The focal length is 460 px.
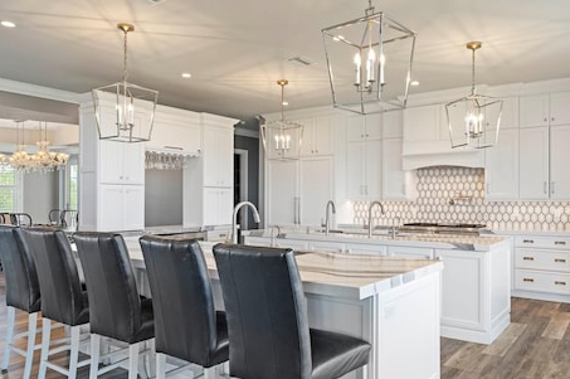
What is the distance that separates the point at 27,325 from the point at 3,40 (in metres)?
2.73

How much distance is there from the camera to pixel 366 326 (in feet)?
7.00

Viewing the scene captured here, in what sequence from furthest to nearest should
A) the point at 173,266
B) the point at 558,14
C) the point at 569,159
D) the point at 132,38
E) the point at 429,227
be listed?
the point at 429,227 → the point at 569,159 → the point at 132,38 → the point at 558,14 → the point at 173,266

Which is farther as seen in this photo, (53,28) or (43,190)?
(43,190)

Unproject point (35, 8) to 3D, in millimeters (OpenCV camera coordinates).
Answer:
(-1926, -1407, 3755)

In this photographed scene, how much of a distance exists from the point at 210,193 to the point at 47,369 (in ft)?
13.4

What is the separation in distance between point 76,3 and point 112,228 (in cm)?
311

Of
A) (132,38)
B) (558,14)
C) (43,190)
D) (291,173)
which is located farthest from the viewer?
(43,190)

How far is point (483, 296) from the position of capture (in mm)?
3760

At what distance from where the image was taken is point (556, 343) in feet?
12.4

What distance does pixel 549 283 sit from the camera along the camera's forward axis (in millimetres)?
5388

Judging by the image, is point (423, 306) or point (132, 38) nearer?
point (423, 306)

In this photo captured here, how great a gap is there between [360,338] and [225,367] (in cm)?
95

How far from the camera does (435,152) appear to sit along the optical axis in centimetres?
628

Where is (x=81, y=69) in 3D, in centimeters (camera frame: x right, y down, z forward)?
(-230, -135, 543)

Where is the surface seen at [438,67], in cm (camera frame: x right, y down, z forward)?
(175, -139, 514)

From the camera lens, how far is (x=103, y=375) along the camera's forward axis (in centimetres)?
329

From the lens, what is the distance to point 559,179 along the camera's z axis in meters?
5.51

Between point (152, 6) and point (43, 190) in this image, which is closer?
point (152, 6)

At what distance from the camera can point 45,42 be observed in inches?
178

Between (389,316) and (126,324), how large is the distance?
4.55 feet

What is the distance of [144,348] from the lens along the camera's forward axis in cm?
320

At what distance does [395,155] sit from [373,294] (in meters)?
5.17
